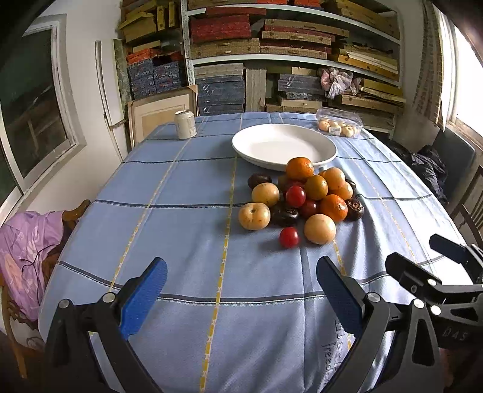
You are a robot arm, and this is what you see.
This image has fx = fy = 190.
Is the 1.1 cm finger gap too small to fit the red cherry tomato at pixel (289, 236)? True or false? True.
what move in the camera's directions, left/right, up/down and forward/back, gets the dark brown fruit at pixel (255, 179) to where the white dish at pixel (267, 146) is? 4 cm right, 11 cm up, 15 cm forward.
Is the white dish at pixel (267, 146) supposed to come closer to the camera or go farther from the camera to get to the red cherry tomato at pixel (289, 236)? Closer.
